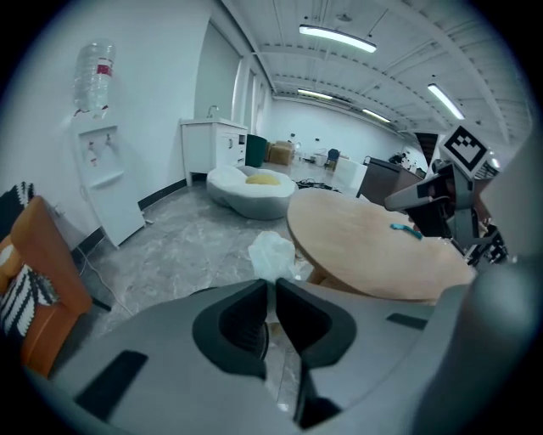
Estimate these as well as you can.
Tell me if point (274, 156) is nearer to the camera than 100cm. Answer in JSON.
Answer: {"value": false}
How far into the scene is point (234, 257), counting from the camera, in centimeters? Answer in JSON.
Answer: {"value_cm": 70.9}
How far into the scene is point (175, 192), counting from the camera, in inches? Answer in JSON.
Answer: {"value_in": 50.0}
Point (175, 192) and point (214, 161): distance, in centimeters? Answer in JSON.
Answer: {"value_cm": 59.3}
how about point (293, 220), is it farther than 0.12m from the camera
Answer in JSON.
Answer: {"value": true}
